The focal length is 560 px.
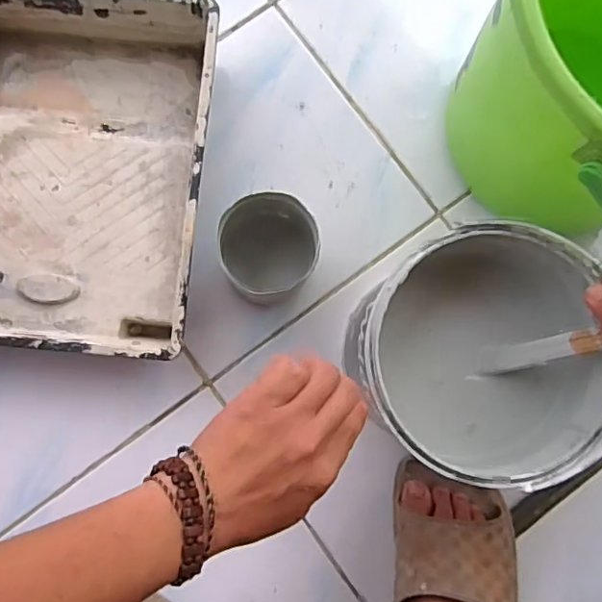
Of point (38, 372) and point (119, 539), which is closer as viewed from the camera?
point (119, 539)

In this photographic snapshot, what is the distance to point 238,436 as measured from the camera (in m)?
0.32

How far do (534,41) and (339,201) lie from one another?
0.26m

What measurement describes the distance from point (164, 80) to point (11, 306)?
292 mm

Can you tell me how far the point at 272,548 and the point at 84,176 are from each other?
423 mm

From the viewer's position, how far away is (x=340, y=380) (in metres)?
0.33

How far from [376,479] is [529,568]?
157 mm

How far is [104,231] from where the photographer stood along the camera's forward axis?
1.800ft

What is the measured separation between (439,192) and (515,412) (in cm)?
25.0

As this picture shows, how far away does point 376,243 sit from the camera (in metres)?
0.59

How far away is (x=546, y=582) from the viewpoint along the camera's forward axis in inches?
21.56

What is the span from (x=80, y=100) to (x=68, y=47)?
6.9 cm

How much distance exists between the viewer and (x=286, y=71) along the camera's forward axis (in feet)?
2.00

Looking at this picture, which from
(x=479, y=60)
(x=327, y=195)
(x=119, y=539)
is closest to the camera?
(x=119, y=539)

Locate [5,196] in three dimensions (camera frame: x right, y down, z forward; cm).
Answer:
(-30.1, -10.6, 54.7)

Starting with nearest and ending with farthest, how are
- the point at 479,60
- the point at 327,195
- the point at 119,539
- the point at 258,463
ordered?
the point at 119,539 → the point at 258,463 → the point at 479,60 → the point at 327,195

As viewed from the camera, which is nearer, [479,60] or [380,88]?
[479,60]

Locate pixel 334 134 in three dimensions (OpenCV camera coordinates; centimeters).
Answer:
(3.5, -18.1, 60.4)

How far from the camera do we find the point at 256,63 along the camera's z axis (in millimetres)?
611

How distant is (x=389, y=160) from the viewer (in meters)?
0.60

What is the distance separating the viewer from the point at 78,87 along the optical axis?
59.7cm

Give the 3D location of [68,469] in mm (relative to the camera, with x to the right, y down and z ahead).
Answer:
(-237, 171, 561)
